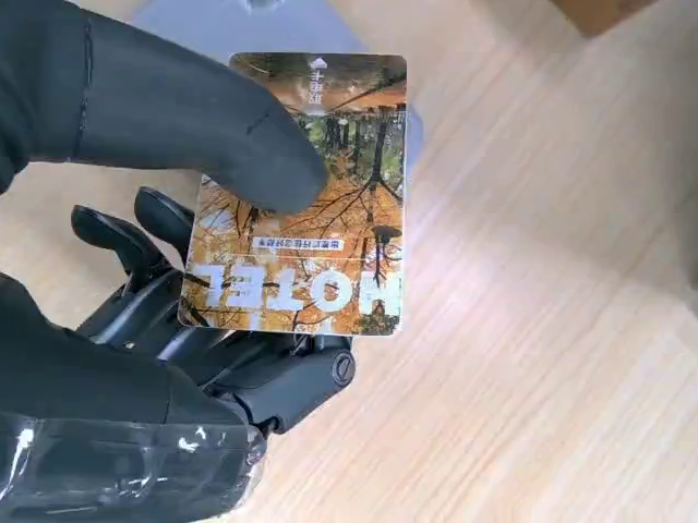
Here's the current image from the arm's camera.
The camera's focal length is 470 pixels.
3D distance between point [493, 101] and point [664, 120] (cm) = 11.7
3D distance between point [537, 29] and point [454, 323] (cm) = 18.0
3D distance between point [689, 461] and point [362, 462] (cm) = 20.7
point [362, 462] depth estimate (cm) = 24.0
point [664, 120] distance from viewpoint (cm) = 30.6
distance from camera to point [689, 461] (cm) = 29.7
